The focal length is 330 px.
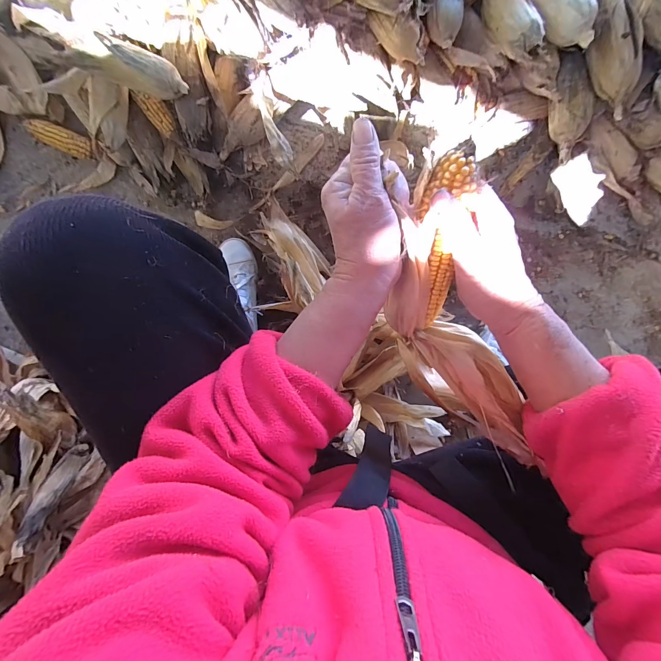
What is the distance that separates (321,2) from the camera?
54.8 centimetres

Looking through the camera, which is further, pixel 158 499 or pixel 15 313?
pixel 15 313

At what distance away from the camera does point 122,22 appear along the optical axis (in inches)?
22.24

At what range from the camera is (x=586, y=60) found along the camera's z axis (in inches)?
22.15

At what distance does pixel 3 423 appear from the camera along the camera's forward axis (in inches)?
21.48

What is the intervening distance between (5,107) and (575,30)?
1.03 metres

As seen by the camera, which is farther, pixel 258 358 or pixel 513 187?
pixel 513 187

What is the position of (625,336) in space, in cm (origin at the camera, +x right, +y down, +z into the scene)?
(60.6, 1.3, 68.6)

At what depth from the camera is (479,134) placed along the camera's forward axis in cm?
66.2

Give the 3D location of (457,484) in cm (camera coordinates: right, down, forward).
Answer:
(13.8, 16.7, 36.1)

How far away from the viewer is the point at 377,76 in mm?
581

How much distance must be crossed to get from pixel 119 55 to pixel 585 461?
772 millimetres

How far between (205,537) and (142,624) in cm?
4.3

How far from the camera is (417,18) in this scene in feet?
1.63

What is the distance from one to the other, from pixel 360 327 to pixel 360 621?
0.596 ft

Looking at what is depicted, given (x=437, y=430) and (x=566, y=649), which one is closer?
(x=566, y=649)

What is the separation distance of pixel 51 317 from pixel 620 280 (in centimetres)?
91.0

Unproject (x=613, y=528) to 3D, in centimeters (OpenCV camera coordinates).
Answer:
(20.0, 14.0, 23.6)

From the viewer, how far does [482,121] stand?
65.4 cm

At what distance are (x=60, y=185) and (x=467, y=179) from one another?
2.695 ft

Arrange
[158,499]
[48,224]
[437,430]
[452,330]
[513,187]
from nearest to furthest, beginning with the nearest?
[158,499]
[48,224]
[452,330]
[437,430]
[513,187]

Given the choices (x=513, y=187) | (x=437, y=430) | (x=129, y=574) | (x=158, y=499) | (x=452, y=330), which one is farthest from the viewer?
(x=513, y=187)

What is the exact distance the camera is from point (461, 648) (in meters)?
0.15
